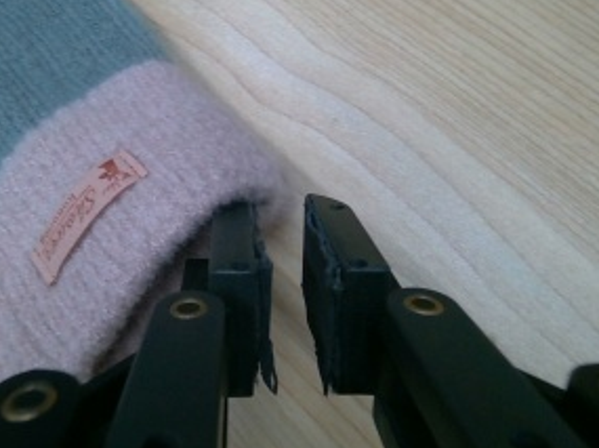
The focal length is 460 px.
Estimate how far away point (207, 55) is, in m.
0.152
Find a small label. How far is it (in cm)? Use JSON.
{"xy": [118, 173], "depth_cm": 10.1}
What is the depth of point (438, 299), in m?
0.071
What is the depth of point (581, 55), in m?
0.142
